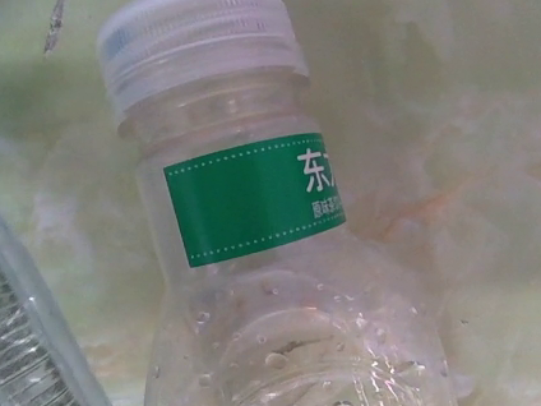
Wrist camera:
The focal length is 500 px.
### If I'm looking through this camera, how far away is pixel (532, 284)?
13.8 centimetres

### What's the straight distance from pixel (532, 383) over to pixel (56, 110)?
15.4 centimetres

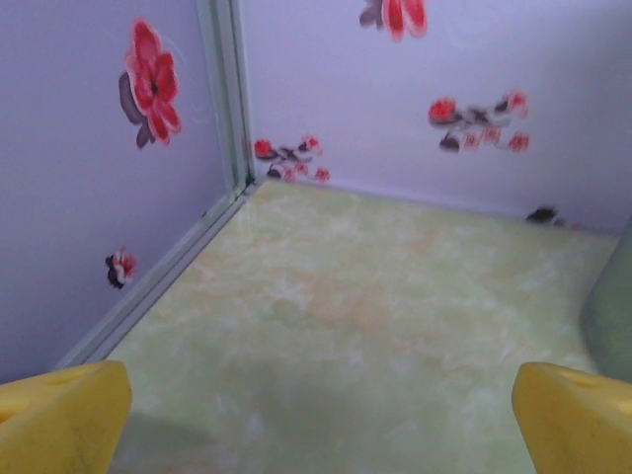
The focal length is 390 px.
### If I'm looking through this camera, how far away is pixel (562, 381)?
7.8 centimetres

### What's the straight distance from pixel (562, 381) over to pixel (384, 295)?
27.4 centimetres

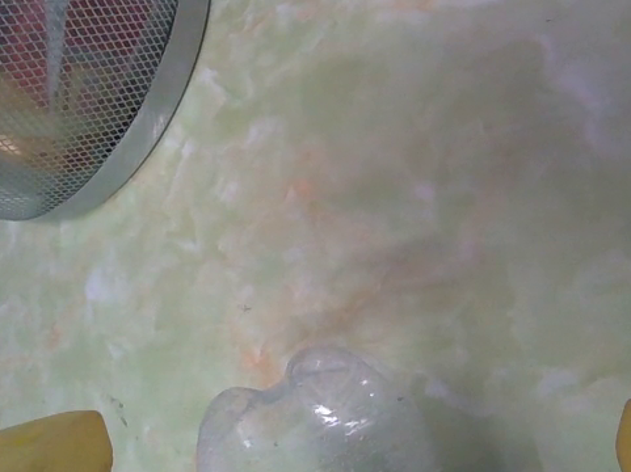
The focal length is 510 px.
### If I'm looking through this camera, how far away is pixel (390, 311)?
16.8 centimetres

### What's the straight distance from pixel (478, 232) over to pixel (390, 311)?
3.9 centimetres

